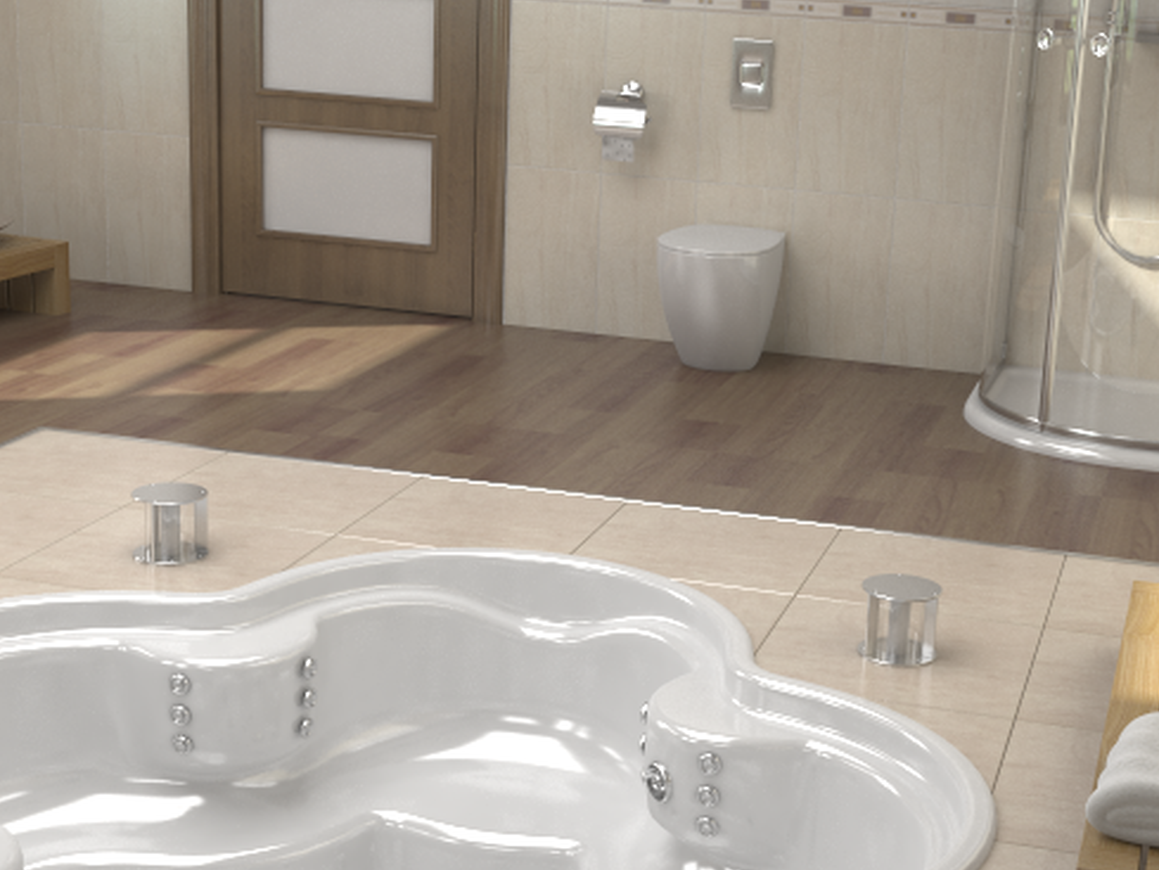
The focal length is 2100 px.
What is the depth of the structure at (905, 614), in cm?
393.5
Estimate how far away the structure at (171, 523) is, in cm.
426.9
